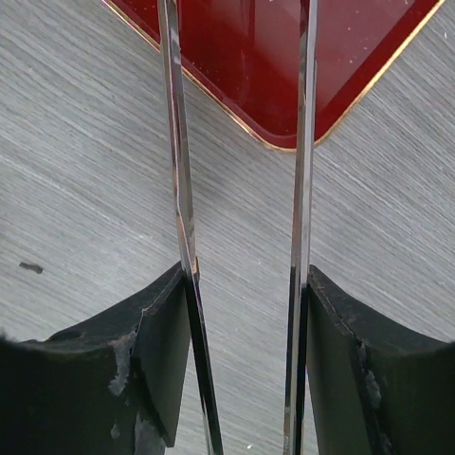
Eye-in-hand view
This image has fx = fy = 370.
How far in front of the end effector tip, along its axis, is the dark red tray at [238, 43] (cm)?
13.1
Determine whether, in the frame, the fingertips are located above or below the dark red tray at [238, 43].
below
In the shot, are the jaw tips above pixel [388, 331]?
yes
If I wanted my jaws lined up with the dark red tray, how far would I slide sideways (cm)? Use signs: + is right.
-0.6
